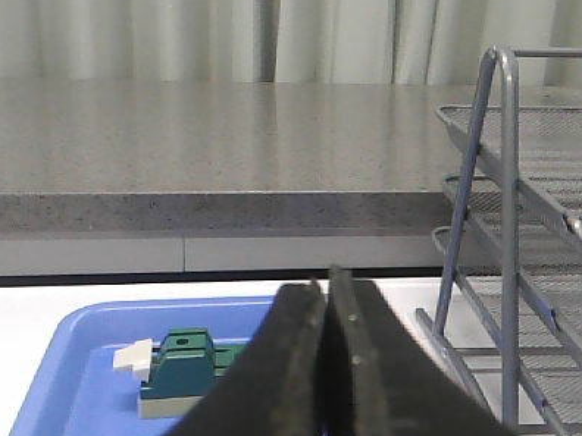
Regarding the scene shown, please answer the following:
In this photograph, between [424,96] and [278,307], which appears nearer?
[278,307]

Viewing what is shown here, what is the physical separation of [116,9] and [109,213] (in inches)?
26.86

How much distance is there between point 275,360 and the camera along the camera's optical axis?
0.294 feet

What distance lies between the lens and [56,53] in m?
1.29

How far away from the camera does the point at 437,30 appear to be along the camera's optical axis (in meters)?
1.27

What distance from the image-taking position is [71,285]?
73.2 centimetres

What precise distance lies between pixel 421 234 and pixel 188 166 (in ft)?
0.85

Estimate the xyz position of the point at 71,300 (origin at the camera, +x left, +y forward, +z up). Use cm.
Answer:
(20.5, 69.6, -7.6)

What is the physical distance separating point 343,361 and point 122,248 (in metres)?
0.65

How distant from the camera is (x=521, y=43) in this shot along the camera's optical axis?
4.290 ft

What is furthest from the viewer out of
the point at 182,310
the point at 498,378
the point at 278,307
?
the point at 182,310

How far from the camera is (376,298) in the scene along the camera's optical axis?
10.7 centimetres

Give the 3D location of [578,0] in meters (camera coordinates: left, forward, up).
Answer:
(-0.538, 1.307, 0.407)

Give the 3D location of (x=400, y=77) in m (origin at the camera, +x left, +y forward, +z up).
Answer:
(-0.202, 1.309, 0.260)

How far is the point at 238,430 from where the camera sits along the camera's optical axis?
0.239 feet

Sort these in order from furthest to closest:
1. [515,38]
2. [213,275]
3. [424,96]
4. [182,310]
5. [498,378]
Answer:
[515,38], [424,96], [213,275], [182,310], [498,378]

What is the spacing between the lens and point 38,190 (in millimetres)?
701

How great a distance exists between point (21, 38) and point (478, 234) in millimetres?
1020

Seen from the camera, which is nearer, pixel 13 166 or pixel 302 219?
pixel 302 219

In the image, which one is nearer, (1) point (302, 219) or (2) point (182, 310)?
(2) point (182, 310)

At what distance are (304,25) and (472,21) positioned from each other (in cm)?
31.4

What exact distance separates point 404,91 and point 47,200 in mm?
717

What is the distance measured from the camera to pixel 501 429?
0.07 meters
